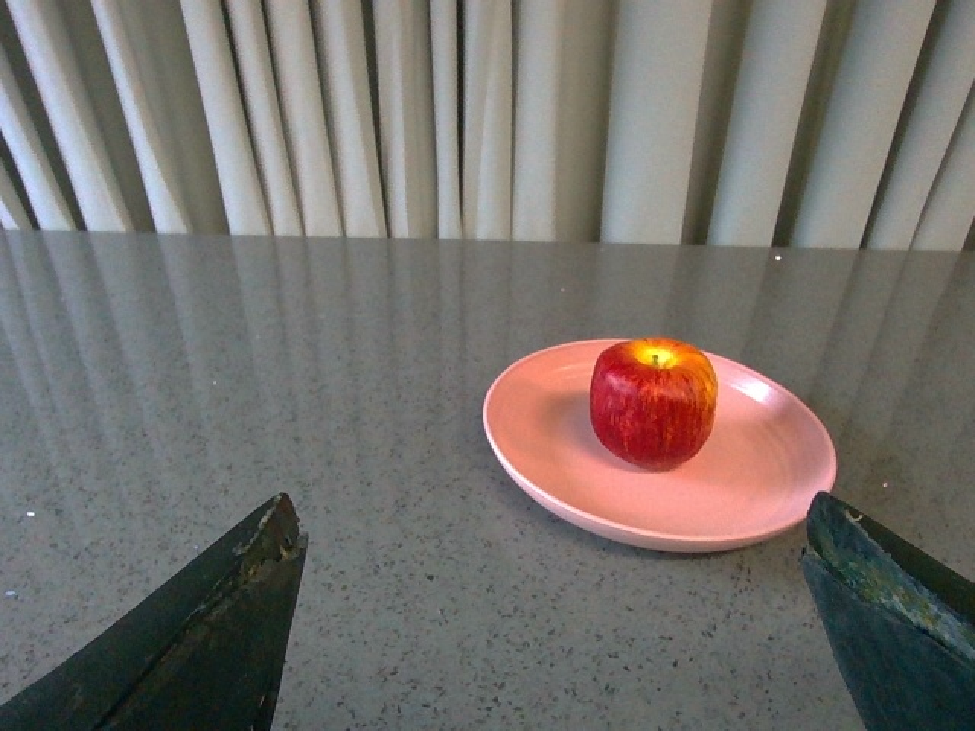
### Tell me how wide the apple near (x=655, y=384) is.
A) 29 mm B) 43 mm C) 65 mm
C

### Report the depth value at the apple near (x=655, y=384).
A) 311 mm B) 220 mm
A

